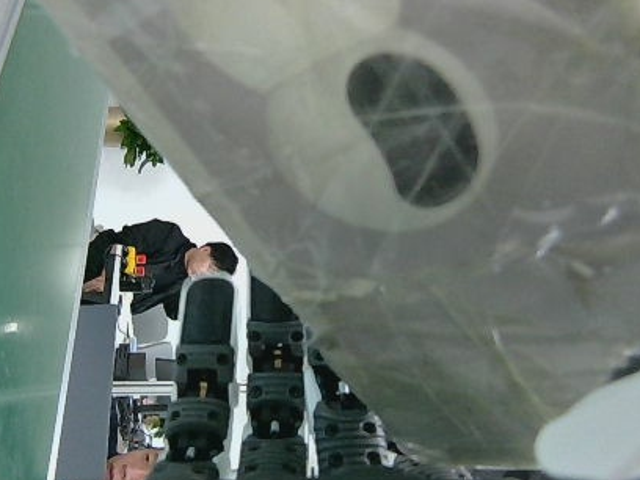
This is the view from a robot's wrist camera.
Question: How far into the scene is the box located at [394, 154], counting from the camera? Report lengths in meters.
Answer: Approximately 0.107m.

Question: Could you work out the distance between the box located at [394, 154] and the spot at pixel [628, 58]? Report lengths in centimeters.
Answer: Approximately 3.2cm.

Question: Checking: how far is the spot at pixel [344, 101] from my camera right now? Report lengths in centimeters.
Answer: Approximately 10.5cm.

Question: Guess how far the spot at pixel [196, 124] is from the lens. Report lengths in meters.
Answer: Approximately 0.109m.

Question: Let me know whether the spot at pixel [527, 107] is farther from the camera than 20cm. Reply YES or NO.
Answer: NO.

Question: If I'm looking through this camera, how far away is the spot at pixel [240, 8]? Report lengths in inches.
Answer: Approximately 3.9in.

